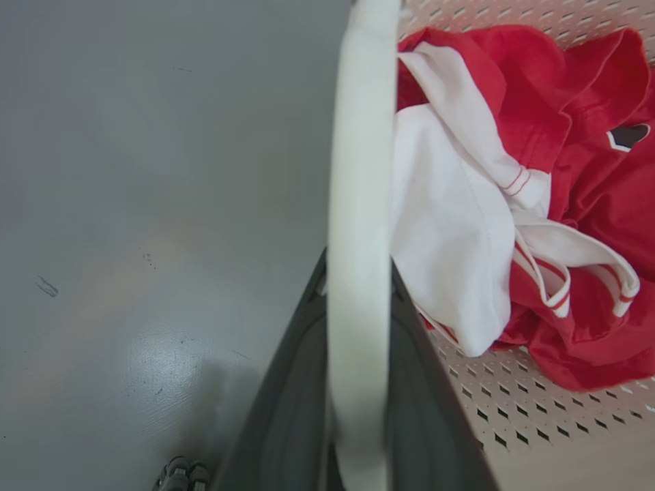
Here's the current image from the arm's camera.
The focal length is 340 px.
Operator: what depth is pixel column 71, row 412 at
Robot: about 36.0 centimeters
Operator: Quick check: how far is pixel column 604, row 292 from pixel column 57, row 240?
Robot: about 44.4 centimeters
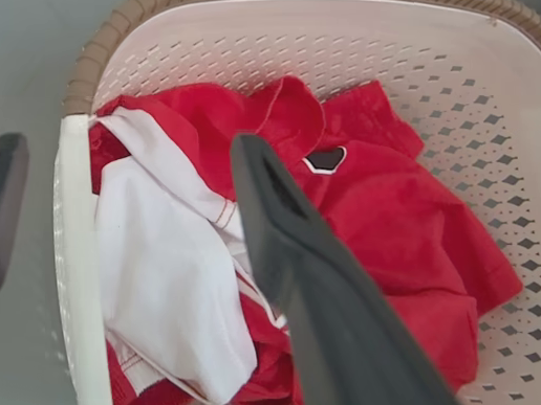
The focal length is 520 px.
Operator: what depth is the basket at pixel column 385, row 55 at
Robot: about 31.6 centimeters
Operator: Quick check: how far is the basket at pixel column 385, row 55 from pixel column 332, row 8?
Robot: about 8.0 centimeters
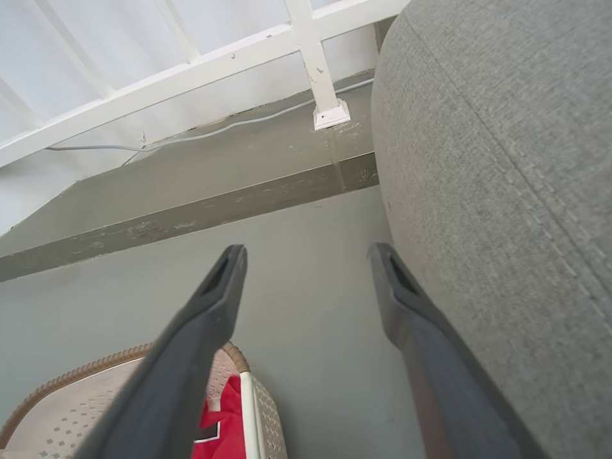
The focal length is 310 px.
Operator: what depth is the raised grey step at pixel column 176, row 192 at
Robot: about 63.1 centimeters
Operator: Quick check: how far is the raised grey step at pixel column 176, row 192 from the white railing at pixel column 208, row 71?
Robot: about 24.1 centimeters
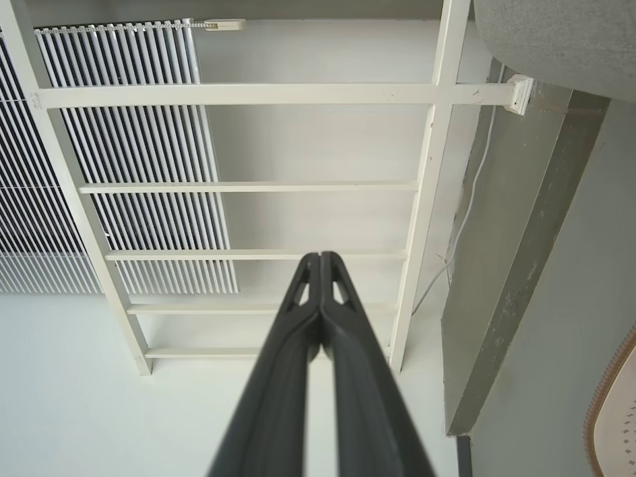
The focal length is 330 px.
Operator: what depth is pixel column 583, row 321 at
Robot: about 61.0 centimeters
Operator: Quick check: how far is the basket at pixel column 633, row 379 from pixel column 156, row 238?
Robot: about 101.4 centimeters
